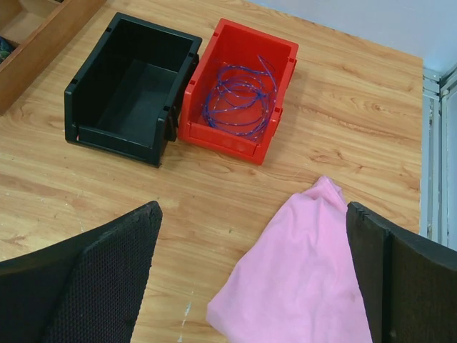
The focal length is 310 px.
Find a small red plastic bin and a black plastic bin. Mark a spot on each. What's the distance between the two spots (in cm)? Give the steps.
Small red plastic bin: pixel (238, 43), depth ≈ 46.0 cm
Black plastic bin: pixel (125, 89), depth ≈ 45.3 cm
Difference in the image plane ≈ 18.2 cm
Depth difference = 46.0 − 45.3 = 0.7 cm
Distance = √(difference in the image plane² + depth difference²) = √(18.2² + 0.7²) = 18.2 cm
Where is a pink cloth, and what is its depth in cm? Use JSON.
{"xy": [287, 300], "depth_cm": 35.4}
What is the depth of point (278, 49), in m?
0.453
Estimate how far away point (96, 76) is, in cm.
39.2
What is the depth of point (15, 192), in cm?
37.4
